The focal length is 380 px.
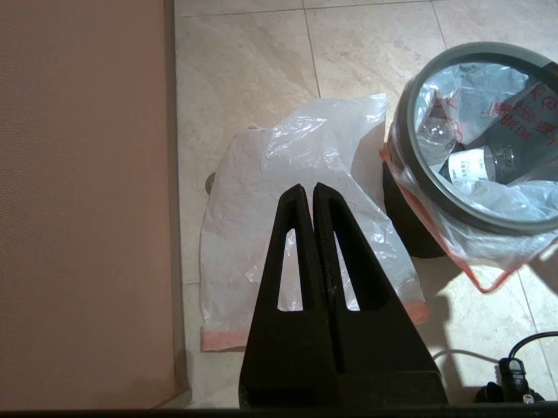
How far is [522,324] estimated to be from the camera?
2.159 feet

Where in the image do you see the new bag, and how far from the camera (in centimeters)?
(298, 151), 53.6 centimeters

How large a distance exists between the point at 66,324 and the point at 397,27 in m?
0.91

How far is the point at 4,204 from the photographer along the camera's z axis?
0.783 feet

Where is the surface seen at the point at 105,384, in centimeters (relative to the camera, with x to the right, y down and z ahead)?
(-16.1, 16.3, 34.6)

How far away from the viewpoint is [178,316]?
592mm

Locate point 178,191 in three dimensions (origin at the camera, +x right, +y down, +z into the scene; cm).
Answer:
(-18.6, -3.2, 69.8)

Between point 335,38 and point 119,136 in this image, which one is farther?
point 335,38

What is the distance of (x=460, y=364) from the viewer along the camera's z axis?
0.63m

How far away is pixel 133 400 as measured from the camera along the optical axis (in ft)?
1.33

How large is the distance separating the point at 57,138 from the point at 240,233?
31.9cm

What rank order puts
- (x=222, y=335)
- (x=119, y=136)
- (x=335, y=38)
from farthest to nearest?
(x=335, y=38) > (x=222, y=335) > (x=119, y=136)

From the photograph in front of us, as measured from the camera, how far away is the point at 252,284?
0.55m

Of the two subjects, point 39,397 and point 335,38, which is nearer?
point 39,397

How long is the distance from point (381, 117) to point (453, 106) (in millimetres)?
152

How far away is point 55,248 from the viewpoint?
11.30 inches

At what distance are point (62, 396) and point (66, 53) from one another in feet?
0.93

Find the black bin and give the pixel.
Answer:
(409,231)

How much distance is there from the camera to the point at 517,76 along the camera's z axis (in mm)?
515
